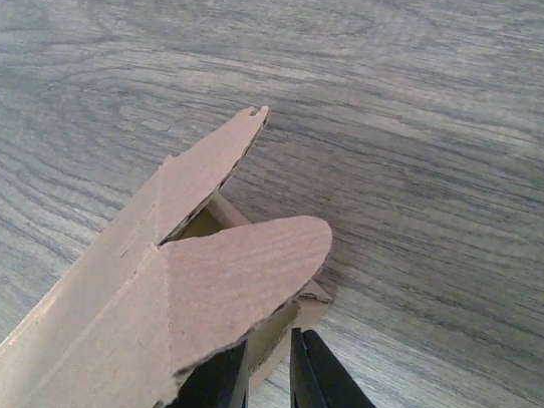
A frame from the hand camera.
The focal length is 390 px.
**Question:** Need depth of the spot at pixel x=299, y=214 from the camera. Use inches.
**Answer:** Estimated at 8.2 inches.

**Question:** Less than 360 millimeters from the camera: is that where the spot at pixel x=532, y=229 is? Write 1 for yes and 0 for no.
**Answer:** 1

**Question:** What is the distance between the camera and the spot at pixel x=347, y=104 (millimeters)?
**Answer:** The spot at pixel x=347, y=104 sits about 214 millimeters away.

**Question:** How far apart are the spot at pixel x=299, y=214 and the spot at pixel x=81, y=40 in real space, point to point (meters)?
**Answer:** 0.231 meters or so.

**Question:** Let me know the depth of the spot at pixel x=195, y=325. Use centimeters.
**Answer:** The camera is 6.9 centimeters from the spot at pixel x=195, y=325.

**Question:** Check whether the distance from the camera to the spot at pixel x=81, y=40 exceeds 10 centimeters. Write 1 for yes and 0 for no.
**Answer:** 1

